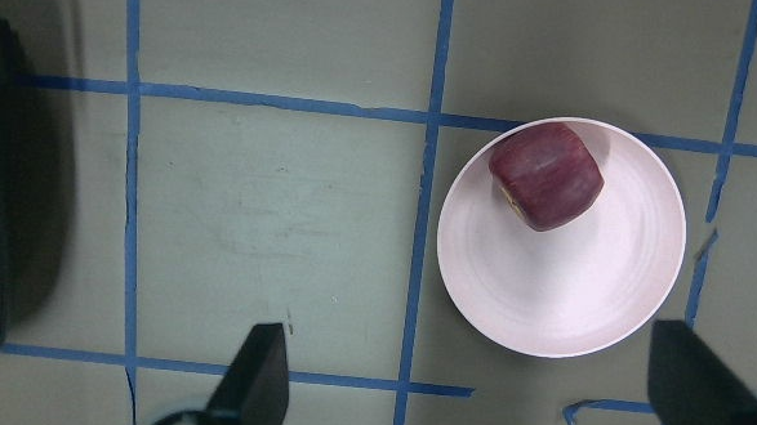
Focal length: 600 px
**Question:** How far is the apple at (543,166) from where the picture was taken (inches)?
**Answer:** about 16.4 in

**Question:** pointing at the apple at (543,166): required horizontal and vertical move
Give it in inches.
**Answer:** right: 2.6 in, up: 0.0 in

